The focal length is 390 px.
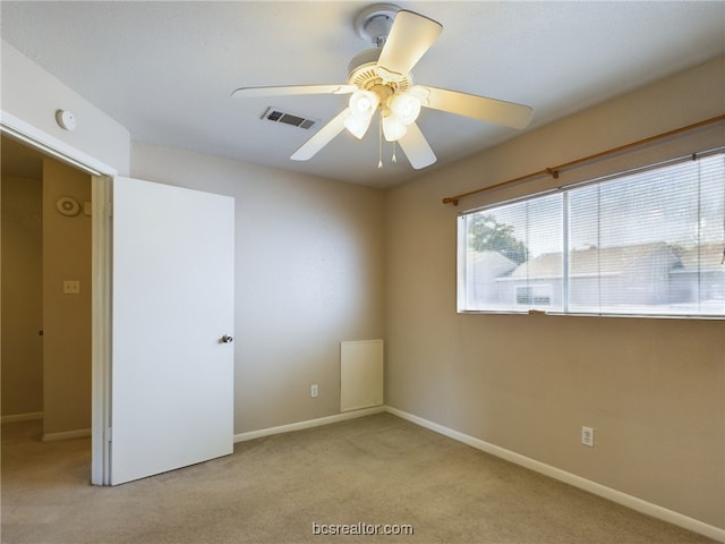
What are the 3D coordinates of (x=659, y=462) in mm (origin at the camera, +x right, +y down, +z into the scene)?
(1639, 1052, 2123)

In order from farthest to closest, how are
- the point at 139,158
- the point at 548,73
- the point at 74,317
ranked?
the point at 74,317 > the point at 139,158 > the point at 548,73

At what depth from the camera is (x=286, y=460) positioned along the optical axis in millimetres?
2904

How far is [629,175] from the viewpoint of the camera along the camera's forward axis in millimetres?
2285

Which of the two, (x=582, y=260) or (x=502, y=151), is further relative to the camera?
(x=502, y=151)

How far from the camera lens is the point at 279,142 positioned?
3010 mm

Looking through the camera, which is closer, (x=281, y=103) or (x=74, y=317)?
(x=281, y=103)

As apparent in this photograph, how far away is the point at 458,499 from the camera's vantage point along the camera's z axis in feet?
7.69

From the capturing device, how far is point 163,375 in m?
2.74

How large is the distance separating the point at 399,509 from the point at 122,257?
238 centimetres

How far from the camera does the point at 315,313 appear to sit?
381 cm

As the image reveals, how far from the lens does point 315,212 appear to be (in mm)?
3846

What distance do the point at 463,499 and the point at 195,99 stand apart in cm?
296

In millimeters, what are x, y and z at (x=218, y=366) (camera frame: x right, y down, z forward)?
(-1124, 736, 2996)

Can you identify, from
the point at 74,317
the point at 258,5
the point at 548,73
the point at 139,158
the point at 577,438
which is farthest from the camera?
the point at 74,317

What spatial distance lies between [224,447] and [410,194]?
285 centimetres

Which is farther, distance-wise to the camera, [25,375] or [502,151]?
[25,375]

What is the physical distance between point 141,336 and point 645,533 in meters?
3.19

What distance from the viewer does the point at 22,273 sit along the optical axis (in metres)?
4.07

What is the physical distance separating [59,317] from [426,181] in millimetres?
3608

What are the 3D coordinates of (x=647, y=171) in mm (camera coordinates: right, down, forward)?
(1638, -577, 2215)

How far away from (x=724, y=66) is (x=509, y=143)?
4.08 ft

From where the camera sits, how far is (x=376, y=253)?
14.0ft
